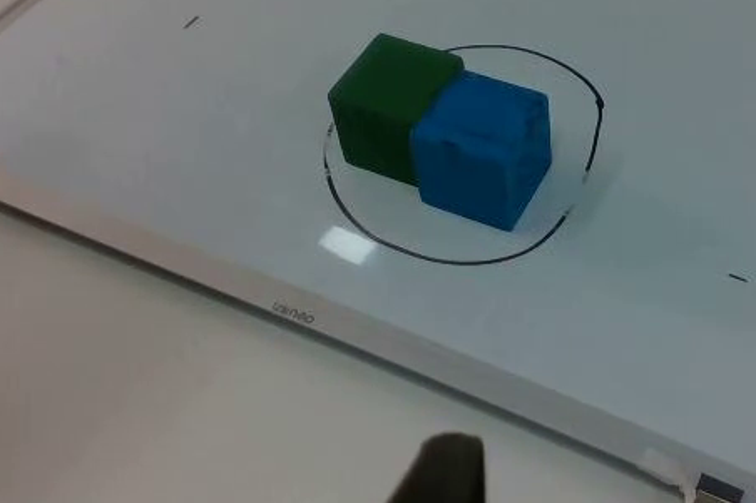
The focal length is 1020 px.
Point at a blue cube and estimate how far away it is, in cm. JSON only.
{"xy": [482, 142], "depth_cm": 45.9}
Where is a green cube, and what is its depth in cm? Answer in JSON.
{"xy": [392, 84], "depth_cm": 48.8}
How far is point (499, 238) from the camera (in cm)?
48.9
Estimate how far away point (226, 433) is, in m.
0.432
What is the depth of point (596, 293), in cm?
46.6
